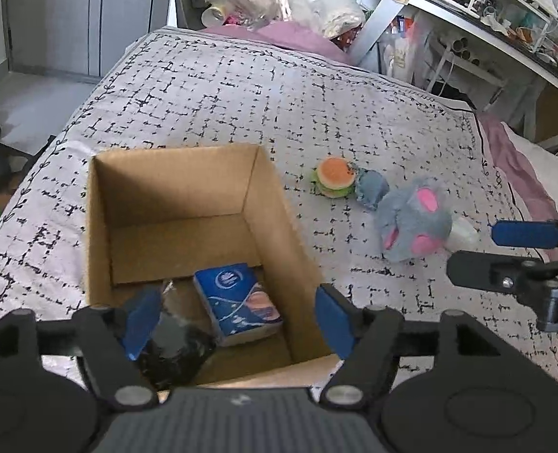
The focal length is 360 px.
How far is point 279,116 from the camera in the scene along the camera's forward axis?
553mm

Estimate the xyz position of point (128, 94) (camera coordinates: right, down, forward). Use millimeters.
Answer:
(-223, -196, 478)

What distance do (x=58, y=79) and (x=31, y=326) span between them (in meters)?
1.614

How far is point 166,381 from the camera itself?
0.786 ft

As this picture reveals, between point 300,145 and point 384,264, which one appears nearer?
point 384,264

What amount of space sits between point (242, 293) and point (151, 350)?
93 mm

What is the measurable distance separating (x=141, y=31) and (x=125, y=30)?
66 millimetres

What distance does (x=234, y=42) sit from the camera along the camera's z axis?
0.683 m

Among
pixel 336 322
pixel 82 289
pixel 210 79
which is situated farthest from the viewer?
pixel 210 79

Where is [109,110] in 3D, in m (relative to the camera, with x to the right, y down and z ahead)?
(-0.236, -0.162, 0.446)

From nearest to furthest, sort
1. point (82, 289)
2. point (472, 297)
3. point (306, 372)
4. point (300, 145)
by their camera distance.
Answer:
point (306, 372) < point (82, 289) < point (472, 297) < point (300, 145)

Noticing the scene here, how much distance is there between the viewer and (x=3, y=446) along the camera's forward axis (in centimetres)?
3.6

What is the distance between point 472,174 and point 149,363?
1.984 ft

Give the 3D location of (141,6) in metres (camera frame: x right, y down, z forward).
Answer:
(-0.495, -0.817, 1.082)

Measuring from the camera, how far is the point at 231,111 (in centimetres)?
52.7

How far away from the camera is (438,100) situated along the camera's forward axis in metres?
0.786

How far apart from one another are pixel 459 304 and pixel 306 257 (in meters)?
0.239

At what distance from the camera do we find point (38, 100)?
113.5 centimetres

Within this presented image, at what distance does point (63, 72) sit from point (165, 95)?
116.6 cm

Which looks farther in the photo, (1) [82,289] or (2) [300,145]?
(2) [300,145]

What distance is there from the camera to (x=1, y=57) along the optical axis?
1.116 m

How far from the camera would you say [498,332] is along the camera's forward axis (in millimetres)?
369

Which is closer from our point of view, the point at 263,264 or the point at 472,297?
the point at 263,264
